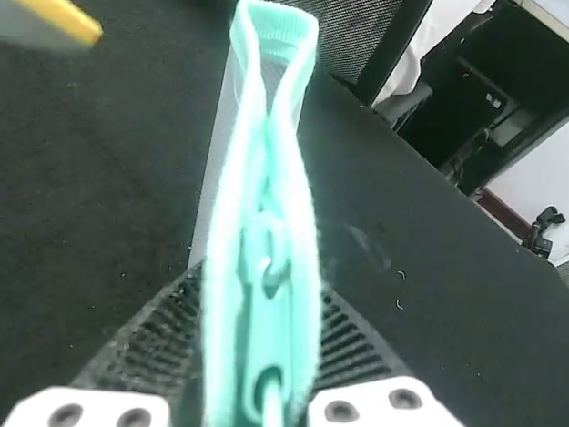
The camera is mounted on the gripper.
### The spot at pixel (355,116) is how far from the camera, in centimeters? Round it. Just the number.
42

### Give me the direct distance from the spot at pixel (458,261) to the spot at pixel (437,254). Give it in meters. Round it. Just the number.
0.02

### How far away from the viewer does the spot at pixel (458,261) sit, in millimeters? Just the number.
361

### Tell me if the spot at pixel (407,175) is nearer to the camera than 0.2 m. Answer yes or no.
No

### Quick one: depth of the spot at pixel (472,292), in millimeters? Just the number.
349

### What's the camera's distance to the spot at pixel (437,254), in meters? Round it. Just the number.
0.36

